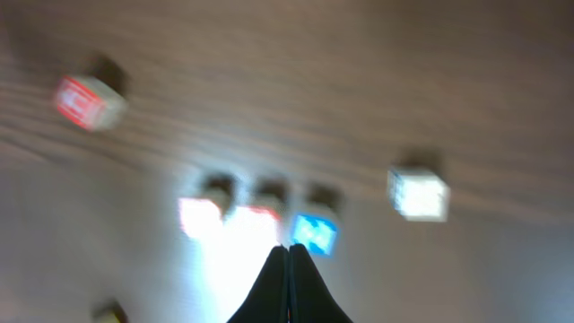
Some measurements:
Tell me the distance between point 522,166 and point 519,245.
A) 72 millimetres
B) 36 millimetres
A)

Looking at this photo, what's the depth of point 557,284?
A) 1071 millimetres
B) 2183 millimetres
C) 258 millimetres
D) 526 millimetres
C)

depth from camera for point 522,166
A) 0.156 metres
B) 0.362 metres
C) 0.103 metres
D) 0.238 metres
D)

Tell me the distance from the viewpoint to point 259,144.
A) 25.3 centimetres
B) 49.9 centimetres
A)

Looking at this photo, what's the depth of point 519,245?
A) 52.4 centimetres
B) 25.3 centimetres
B)

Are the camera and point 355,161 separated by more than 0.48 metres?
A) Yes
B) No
B)

